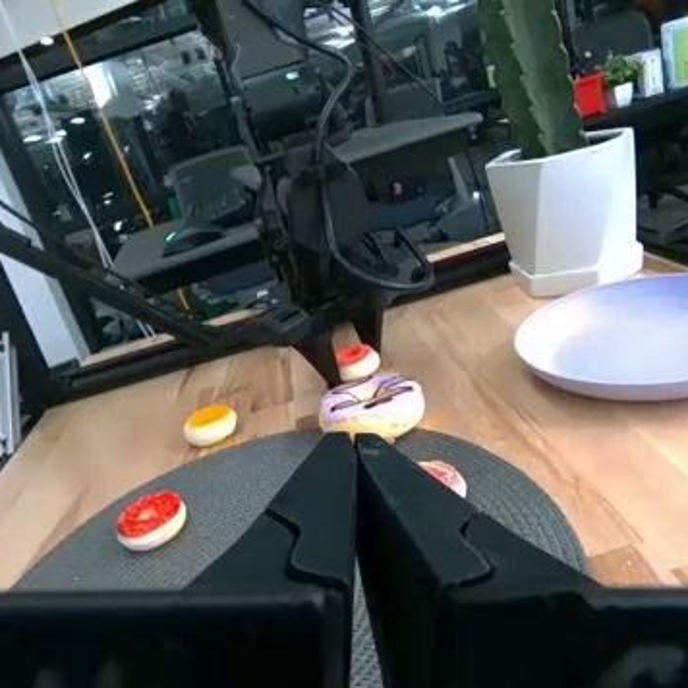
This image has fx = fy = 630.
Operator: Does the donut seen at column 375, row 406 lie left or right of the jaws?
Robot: Right
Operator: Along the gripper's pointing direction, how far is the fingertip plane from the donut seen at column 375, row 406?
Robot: 0.329 metres
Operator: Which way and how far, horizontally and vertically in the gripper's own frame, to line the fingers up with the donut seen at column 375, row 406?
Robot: Right 0.046 metres, then down 0.148 metres
